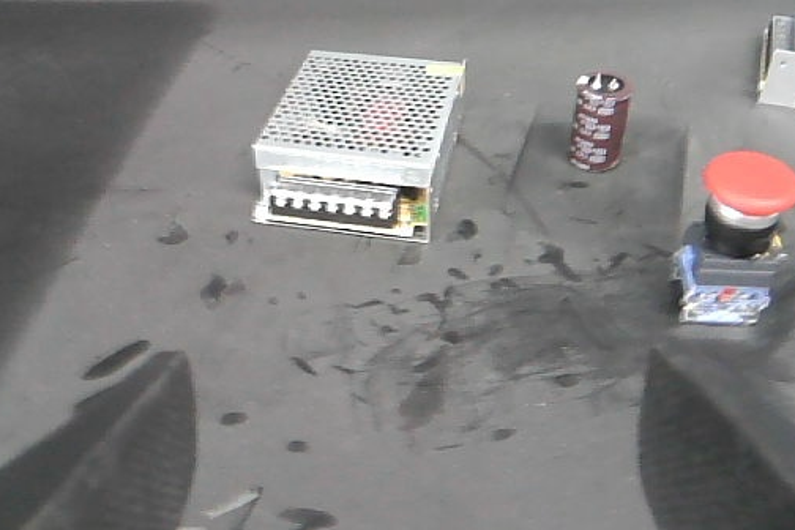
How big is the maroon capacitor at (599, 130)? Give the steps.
True size ≈ 5.7 cm
Endpoints: (595, 171), (605, 72)
Apparent size = sqrt((605 - 595)^2 + (171 - 72)^2) = 100 px
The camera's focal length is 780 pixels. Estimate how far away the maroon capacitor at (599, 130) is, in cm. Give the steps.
Distance = focal length * true size / apparent size = 780 * 5.7 / 100 = 44.5 cm
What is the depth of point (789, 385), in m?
0.34
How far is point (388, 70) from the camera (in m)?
0.48
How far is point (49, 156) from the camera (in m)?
0.47
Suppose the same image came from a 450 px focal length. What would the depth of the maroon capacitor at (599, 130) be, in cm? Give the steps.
Distance = focal length * true size / apparent size = 450 * 5.7 / 100 = 25.6 cm
